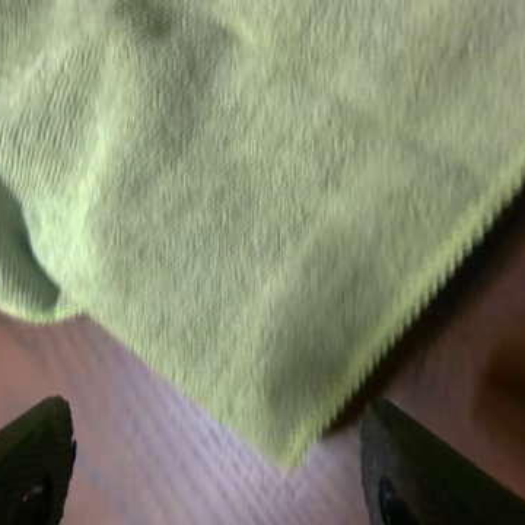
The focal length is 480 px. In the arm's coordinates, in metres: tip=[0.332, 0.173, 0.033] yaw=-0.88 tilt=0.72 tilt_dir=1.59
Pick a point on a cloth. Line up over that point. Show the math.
Cloth: pixel (219, 172)
Spot straight below the gripper: (288, 393)
Gap right in the image: about -0.023 m
Gap up in the image: about 0.060 m
Image right, in the arm's axes = (cos(yaw), sin(yaw)) = (cos(-0.88), sin(-0.88)) = (0.637, -0.771)
Image up, in the arm's axes = (-sin(yaw), cos(yaw)) = (0.771, 0.637)
Move = gap right * image right + gap up * image up = -0.023 * (0.637, -0.771) + 0.060 * (0.771, 0.637) = (0.032, 0.056) m
Target = tip + move = (0.332, 0.173) + (0.032, 0.056) = (0.364, 0.229) m
Distance to move = sqrt(0.032^2 + 0.056^2) = 0.064 m
Lined up before the move (within 0.02 m)? 0.064 >= 0.02, so no
